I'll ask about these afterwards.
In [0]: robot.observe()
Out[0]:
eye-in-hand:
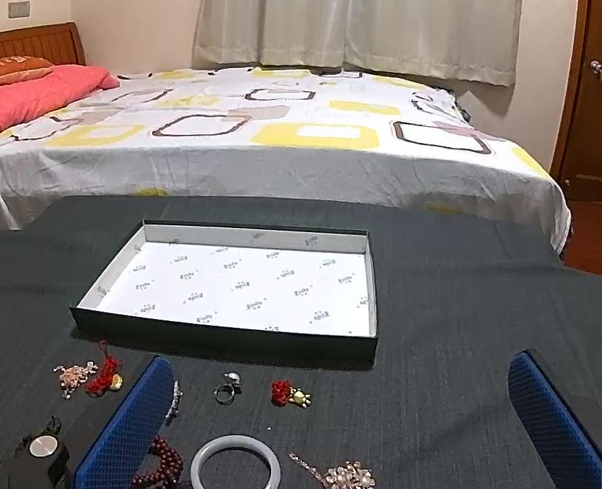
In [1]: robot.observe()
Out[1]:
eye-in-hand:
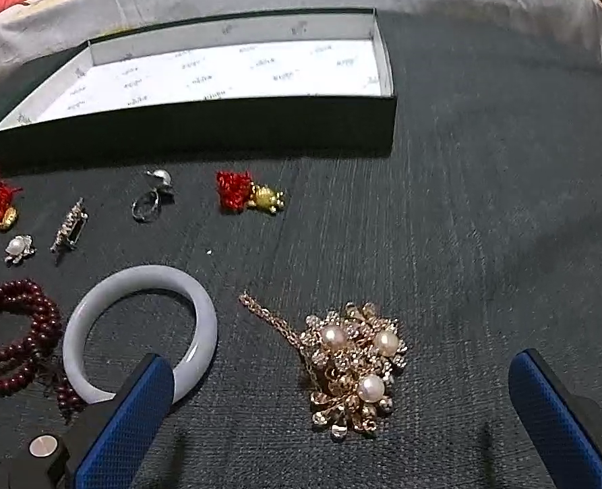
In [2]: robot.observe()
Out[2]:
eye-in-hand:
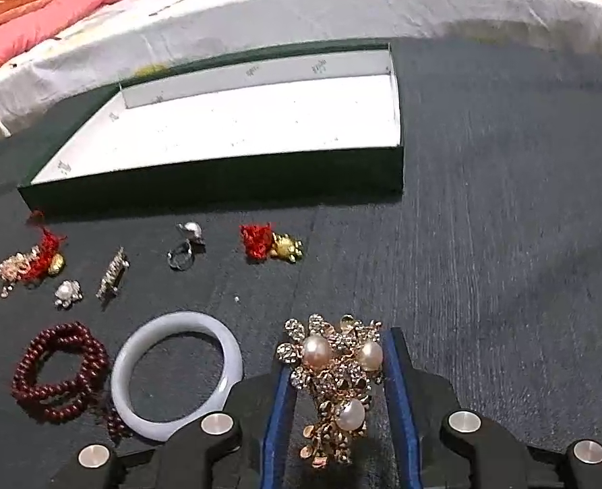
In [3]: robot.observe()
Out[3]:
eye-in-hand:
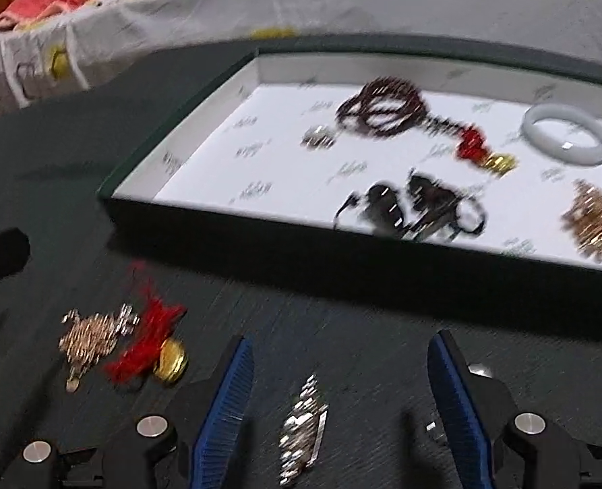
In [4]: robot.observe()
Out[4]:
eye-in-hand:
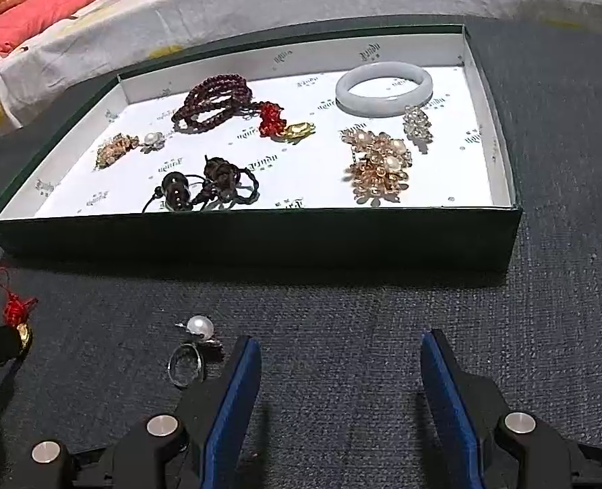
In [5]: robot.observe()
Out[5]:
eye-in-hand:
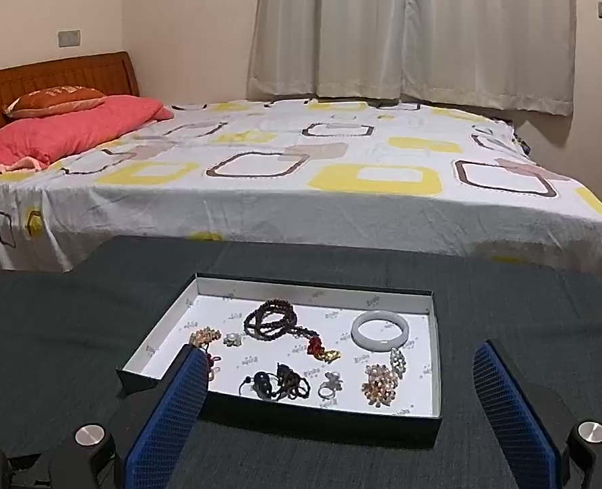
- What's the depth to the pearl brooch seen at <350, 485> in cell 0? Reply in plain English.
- The camera is separated from the pearl brooch seen at <350, 485> in cell 0 by 26.0 cm.
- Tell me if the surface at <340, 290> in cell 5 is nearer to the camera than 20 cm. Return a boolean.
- False
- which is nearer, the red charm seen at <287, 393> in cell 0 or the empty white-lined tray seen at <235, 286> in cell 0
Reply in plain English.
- Of the red charm seen at <287, 393> in cell 0 and the empty white-lined tray seen at <235, 286> in cell 0, the shallower in depth is the red charm.
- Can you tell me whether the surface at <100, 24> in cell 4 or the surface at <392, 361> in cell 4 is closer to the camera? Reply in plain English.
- Comparing the surface at <100, 24> in cell 4 with the surface at <392, 361> in cell 4, the nearer to the camera is the surface at <392, 361> in cell 4.
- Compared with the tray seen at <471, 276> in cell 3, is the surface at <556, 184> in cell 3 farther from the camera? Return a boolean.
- True
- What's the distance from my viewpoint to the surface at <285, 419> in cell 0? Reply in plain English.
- As far as I can tell, the surface at <285, 419> in cell 0 is 33.0 cm from the camera.
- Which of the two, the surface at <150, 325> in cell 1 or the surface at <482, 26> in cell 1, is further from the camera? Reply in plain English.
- From the camera's viewpoint, the farther of the surface at <150, 325> in cell 1 and the surface at <482, 26> in cell 1 is the surface at <482, 26> in cell 1.
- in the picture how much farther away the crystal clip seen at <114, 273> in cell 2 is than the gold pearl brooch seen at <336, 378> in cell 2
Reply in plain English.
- Compared with the gold pearl brooch seen at <336, 378> in cell 2, the crystal clip seen at <114, 273> in cell 2 is farther from the lens by 12.1 cm.
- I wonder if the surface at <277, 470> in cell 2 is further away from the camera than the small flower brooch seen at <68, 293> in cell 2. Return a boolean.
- False
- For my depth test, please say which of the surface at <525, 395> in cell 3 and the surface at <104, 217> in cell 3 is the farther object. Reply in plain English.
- From the camera's viewpoint, the farther of the surface at <525, 395> in cell 3 and the surface at <104, 217> in cell 3 is the surface at <104, 217> in cell 3.
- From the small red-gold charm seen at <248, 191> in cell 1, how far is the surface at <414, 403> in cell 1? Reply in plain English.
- The actual distance between the small red-gold charm seen at <248, 191> in cell 1 and the surface at <414, 403> in cell 1 is close to 13.3 cm.
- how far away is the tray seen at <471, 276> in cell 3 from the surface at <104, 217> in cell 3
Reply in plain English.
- Measured point to point, the surface at <104, 217> in cell 3 and the tray seen at <471, 276> in cell 3 are 22.4 cm apart.
